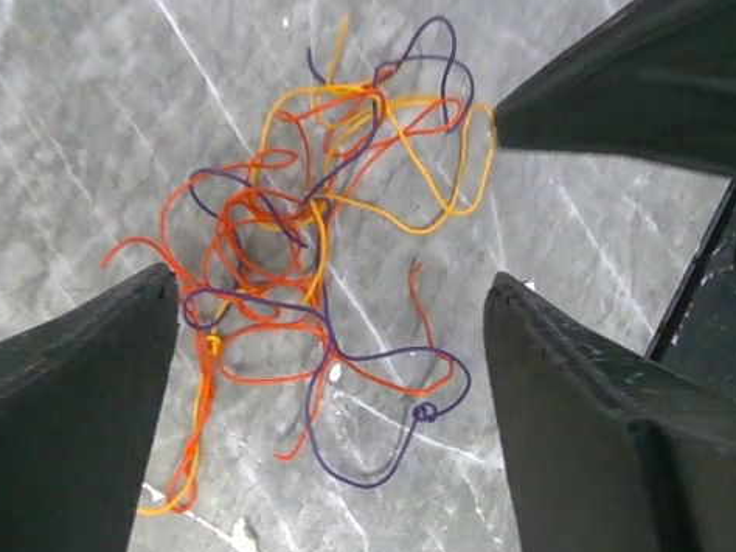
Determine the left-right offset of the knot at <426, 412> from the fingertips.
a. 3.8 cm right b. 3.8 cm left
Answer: a.
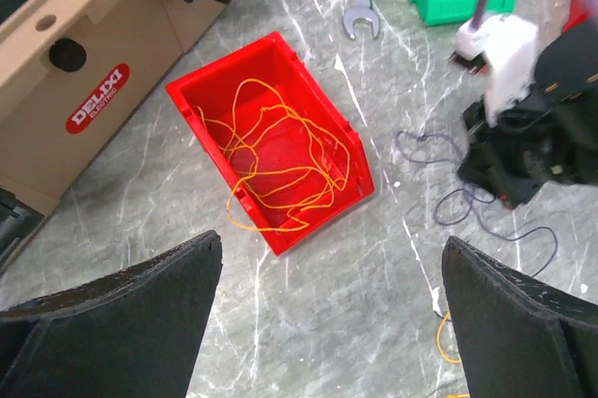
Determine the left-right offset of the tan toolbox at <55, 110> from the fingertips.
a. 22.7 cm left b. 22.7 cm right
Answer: a.
